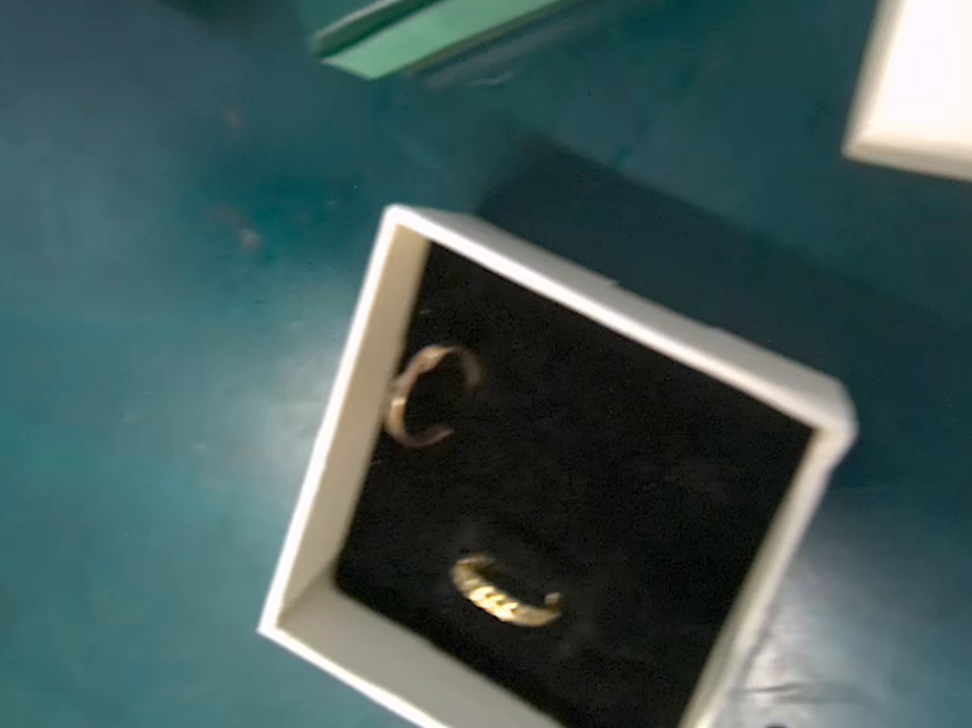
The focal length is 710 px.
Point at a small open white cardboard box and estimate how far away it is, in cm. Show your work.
Position in the image: (334, 439)
Opposite edges: (320, 427), (761, 633)
Size in pixels = √((761 - 320)² + (633 - 427)²) = 487 px
Physical size ≈ 8.8 cm
Depth = focal length × physical size / size in pixels = 710 × 8.8 / 487 = 12.8 cm
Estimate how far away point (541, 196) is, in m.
0.150
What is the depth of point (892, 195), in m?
0.134
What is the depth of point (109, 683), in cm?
19.8
